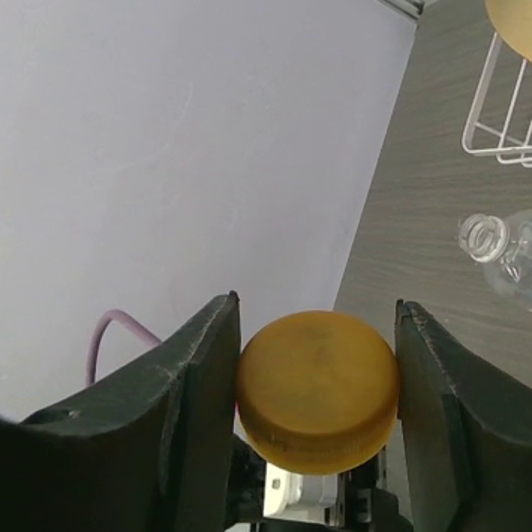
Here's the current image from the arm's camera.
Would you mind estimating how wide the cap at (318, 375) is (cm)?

3.6

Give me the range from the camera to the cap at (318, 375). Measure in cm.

13.3

